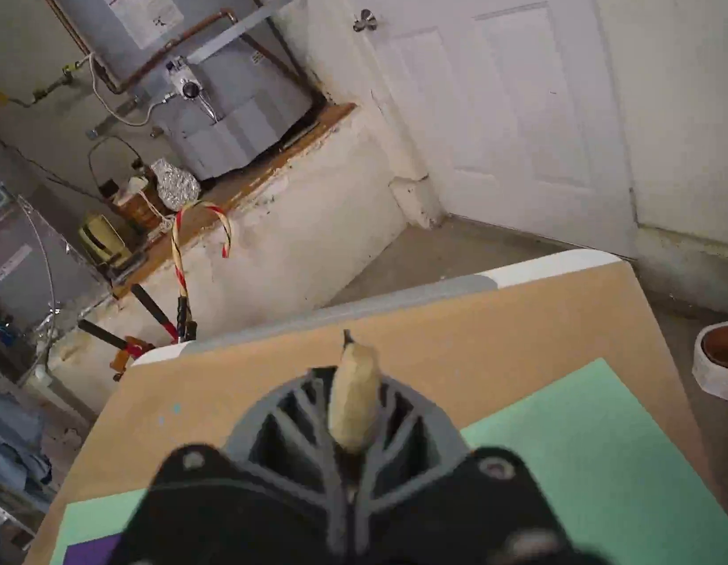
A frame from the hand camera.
Let me check the distance from pixel (362, 189) to pixel (342, 100). (in m) Number only.
Answer:
0.38
Where along the depth axis is pixel (486, 14), counting from the camera? (in m) Number only.
Answer:
0.99
Can you tell if the brush at pixel (353, 407) is closer to the camera than pixel (395, 154)? (Y/N)
Answer:
Y
Would you say pixel (446, 472) is behind pixel (114, 222), depth-wise, from the camera's view? (Y/N)
Answer:
N
1.3 meters — is pixel (720, 99) closer than that to the camera? (Y/N)
Answer:
Y
